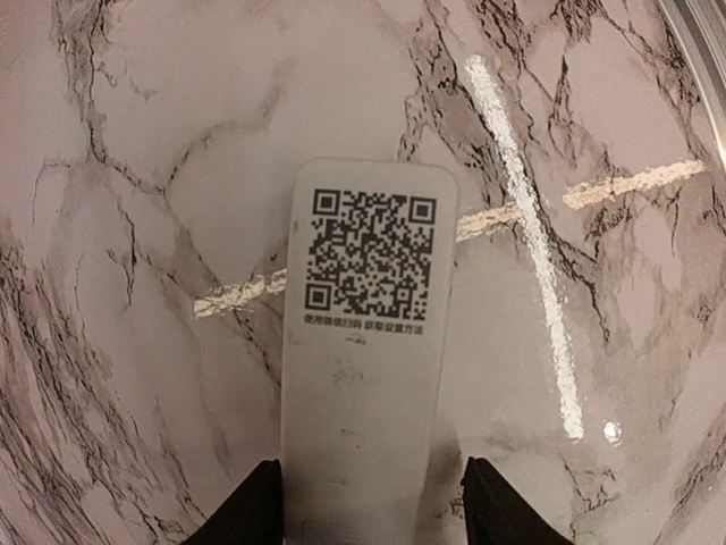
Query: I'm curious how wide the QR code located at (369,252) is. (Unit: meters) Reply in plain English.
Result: A gripper closing on the QR code located at (369,252) needs an opening of about 0.025 meters.
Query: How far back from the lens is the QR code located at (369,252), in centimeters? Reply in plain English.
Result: The distance between the lens and the QR code located at (369,252) is 7.7 centimeters.
